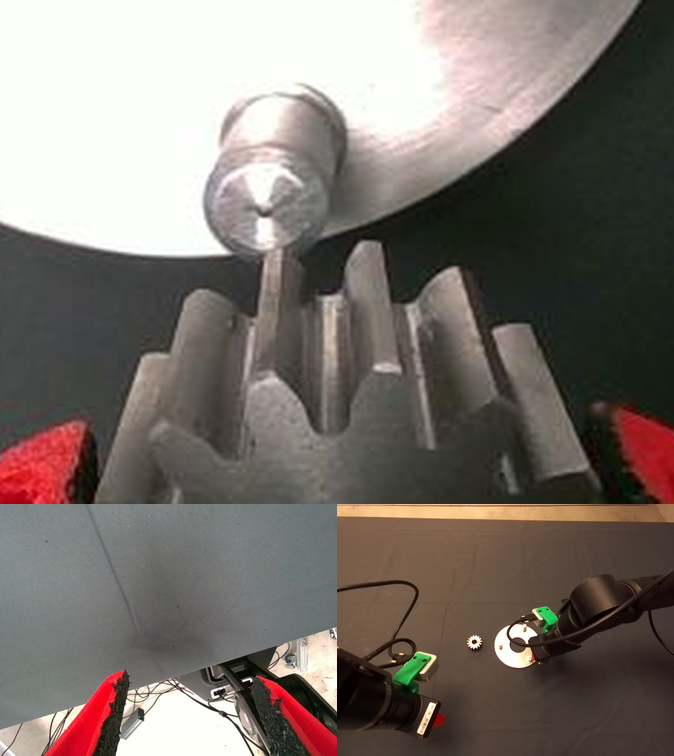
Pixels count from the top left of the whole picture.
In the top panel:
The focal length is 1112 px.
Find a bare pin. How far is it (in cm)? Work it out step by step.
Pixel: (271, 170)
Edges: (215, 159), (332, 187)
Apparent size = √((332 - 215)² + (187 - 159)²) = 120 px
Actual size ≈ 1.4 cm
Distance from the camera = focal length × actual size / apparent size = 1112 × 1.4 / 120 = 13.0 cm
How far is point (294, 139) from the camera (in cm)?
13.1
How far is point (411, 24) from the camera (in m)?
0.139
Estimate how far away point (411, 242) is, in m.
0.155
